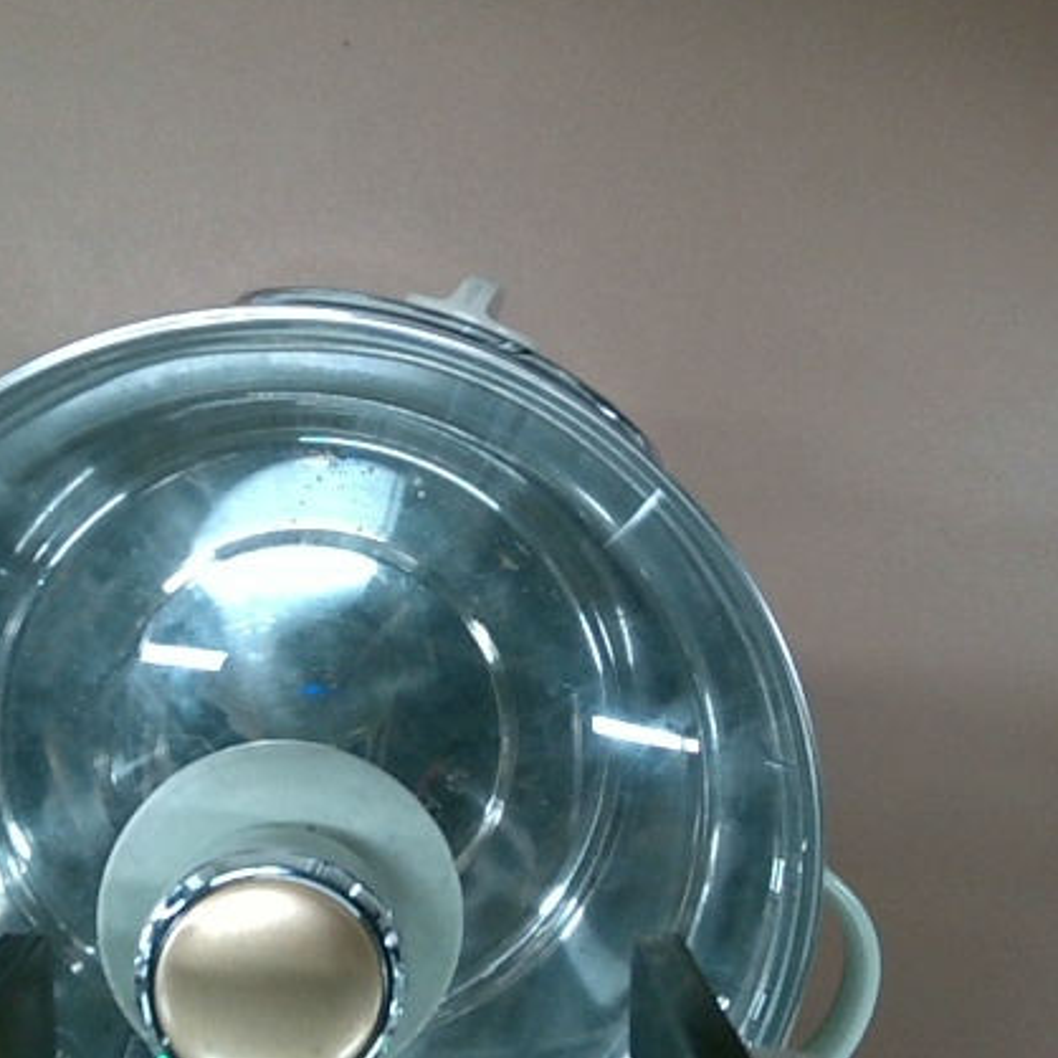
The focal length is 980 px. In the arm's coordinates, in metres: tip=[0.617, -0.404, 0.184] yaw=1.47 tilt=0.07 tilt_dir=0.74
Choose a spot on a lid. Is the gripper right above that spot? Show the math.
Lid: at (355, 763)
Spot straight below the gripper: (343, 954)
Error right in the picture ~ 0.003 m
Error up in the picture ~ 0.024 m
Picture right, in the arm's axes = (cos(yaw), sin(yaw)) = (cos(1.47), sin(1.47)) = (0.101, 0.995)
Picture up, in the arm's axes = (-sin(yaw), cos(yaw)) = (-0.995, 0.101)
Move = error right * picture right + error up * picture up = 0.003 * (0.101, 0.995) + 0.024 * (-0.995, 0.101) = (-0.024, 0.005) m
New position = tip + move = (0.617, -0.404) + (-0.024, 0.005) = (0.593, -0.399) m
Length of the move = sqrt((-0.024)**2 + 0.005**2) = 0.025 m
Lined up (within 0.02 m)? 0.025 >= 0.02, so no
